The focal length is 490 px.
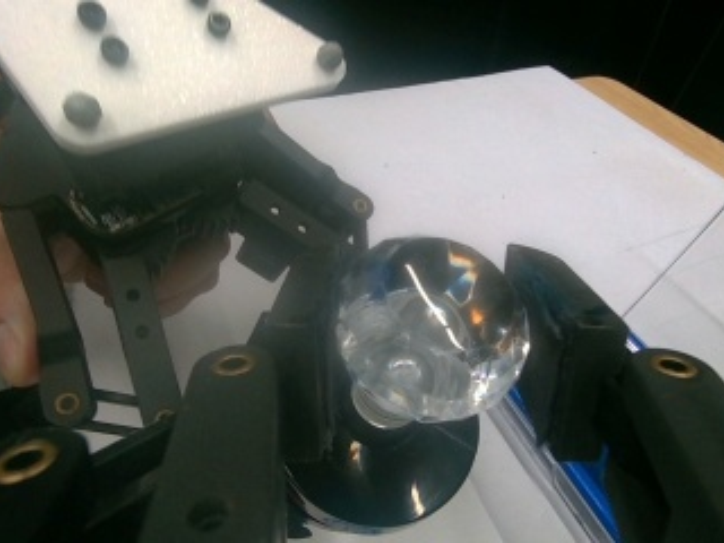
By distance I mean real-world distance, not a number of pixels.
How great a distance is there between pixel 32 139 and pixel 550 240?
0.296 m

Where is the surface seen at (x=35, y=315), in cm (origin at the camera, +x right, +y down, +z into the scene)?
(-7.9, 1.1, 12.1)

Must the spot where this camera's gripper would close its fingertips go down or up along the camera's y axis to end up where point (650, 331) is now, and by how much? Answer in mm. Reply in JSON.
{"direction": "down", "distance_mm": 26}

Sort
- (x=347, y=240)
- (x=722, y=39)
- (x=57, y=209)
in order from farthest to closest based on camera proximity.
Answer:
(x=722, y=39) > (x=347, y=240) > (x=57, y=209)

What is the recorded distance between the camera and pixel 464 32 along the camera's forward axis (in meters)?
1.217

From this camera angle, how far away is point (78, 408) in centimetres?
11.9

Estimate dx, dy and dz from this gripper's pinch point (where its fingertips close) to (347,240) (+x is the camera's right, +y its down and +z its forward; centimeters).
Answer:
(-1.9, -1.9, 5.3)

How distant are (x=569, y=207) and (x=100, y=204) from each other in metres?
0.326

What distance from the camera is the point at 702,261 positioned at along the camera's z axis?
0.324m

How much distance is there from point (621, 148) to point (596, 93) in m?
0.147

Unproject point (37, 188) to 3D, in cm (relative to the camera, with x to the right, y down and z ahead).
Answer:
(-8.1, -2.1, 12.5)

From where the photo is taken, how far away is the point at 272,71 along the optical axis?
0.097 metres

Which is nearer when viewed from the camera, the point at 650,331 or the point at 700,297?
the point at 650,331

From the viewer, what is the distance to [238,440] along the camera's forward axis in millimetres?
58

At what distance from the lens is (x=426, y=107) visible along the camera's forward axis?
0.460 meters

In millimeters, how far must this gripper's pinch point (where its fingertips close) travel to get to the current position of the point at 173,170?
74

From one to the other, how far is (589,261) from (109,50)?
1.004ft

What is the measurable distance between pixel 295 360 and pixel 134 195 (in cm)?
7.5

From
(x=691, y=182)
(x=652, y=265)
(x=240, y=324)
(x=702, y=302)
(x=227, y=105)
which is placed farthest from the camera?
(x=691, y=182)

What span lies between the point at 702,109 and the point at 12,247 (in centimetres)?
153.5

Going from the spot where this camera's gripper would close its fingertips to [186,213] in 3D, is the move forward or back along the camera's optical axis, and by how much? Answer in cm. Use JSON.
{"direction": "forward", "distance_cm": 2.6}

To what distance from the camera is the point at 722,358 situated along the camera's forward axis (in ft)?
0.871

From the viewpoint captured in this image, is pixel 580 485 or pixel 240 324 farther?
pixel 240 324

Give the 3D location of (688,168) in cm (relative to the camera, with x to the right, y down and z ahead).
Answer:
(28.1, -8.9, 40.8)

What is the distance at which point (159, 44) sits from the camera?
88 millimetres

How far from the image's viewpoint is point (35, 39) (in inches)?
3.24
